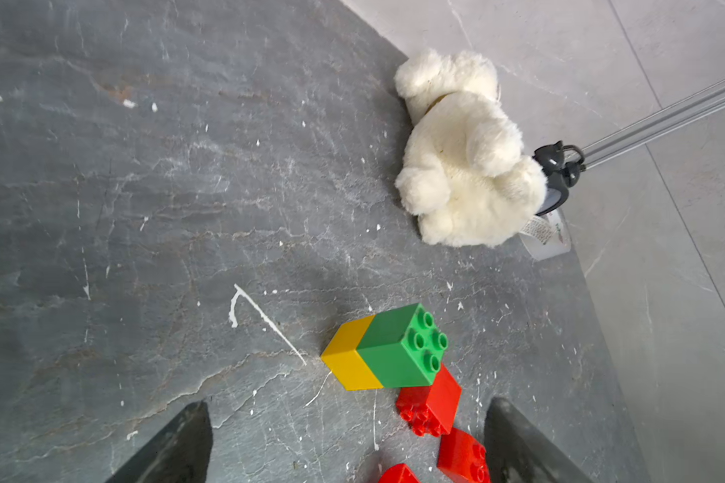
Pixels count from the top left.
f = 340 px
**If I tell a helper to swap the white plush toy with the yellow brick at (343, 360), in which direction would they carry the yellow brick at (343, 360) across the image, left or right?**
right

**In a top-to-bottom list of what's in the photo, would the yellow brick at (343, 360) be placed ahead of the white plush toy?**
no

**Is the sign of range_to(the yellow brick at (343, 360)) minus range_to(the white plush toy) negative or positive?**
negative

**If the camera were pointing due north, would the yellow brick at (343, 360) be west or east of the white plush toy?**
west

